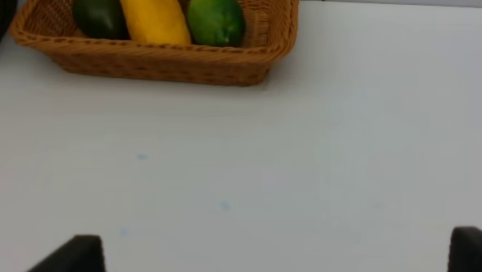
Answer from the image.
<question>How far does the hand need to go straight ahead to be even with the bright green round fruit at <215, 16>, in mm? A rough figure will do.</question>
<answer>Approx. 430 mm.</answer>
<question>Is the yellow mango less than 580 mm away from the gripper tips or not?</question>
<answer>yes</answer>
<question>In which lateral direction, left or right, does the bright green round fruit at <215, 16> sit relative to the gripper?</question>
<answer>I'd say left.</answer>
